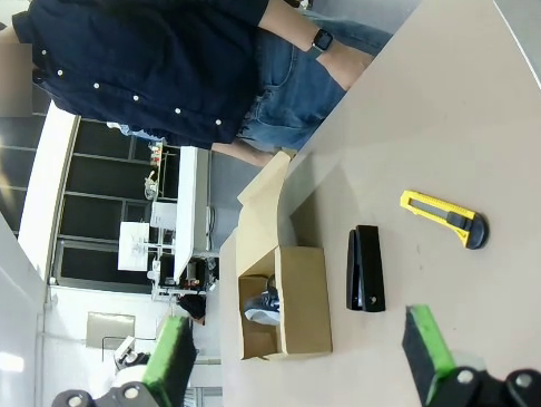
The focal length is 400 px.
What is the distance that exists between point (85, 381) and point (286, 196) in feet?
18.757

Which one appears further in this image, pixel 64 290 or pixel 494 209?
pixel 64 290

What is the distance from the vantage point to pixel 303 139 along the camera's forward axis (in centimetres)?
96.9

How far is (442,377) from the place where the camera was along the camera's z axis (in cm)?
10.1

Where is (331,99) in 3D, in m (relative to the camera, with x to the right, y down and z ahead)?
(0.132, -0.227, 0.855)

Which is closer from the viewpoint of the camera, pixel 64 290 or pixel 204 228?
pixel 204 228

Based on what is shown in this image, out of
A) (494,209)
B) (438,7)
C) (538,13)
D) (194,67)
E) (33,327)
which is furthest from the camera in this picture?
(33,327)

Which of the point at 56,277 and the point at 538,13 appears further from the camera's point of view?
the point at 56,277

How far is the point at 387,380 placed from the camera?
487 mm

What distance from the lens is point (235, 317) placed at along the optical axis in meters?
1.163

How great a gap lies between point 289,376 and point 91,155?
22.013ft

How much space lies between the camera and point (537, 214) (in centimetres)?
31.4

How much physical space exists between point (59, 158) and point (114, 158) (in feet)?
3.220

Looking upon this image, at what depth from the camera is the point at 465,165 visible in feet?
1.334

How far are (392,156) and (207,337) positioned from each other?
458.8 centimetres

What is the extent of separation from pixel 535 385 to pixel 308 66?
2.635 ft

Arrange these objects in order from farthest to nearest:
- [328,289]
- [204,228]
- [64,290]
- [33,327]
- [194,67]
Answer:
1. [64,290]
2. [33,327]
3. [204,228]
4. [194,67]
5. [328,289]

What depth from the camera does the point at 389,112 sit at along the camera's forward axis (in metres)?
0.552

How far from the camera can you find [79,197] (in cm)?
624.9

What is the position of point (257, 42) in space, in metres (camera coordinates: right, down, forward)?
(-0.027, -0.331, 0.786)

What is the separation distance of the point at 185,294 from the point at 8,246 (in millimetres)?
2326

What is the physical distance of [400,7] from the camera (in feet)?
6.169

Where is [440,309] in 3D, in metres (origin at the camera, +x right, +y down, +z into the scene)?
(0.193, 0.121, 0.419)
